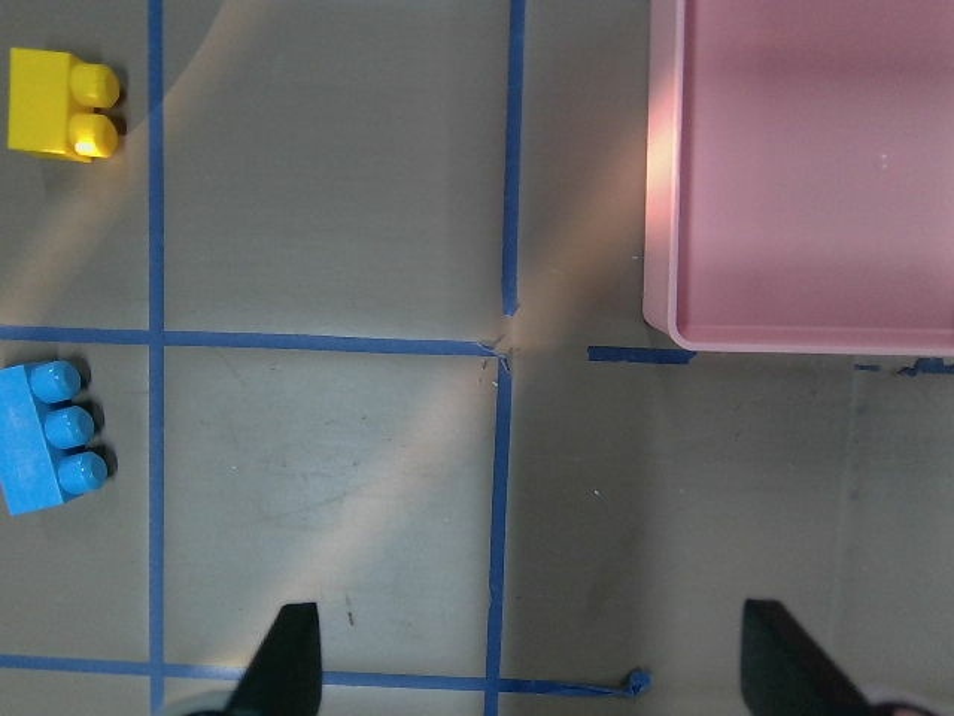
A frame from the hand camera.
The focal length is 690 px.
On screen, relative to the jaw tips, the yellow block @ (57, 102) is higher.
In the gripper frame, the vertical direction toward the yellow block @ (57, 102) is up.
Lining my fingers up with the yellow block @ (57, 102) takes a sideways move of 28 cm left.
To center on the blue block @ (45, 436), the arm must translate left.
